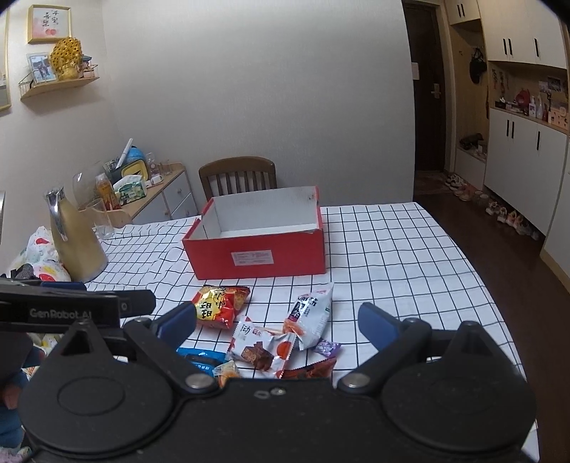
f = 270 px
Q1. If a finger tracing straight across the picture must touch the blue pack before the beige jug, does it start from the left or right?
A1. Right

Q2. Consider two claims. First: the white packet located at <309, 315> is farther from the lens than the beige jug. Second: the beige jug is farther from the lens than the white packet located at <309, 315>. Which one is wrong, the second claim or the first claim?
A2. The first claim

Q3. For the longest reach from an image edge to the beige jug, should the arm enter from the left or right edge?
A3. Right

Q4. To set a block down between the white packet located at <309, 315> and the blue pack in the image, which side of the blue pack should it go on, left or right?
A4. Right

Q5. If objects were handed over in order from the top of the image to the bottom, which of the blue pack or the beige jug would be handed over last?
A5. The blue pack

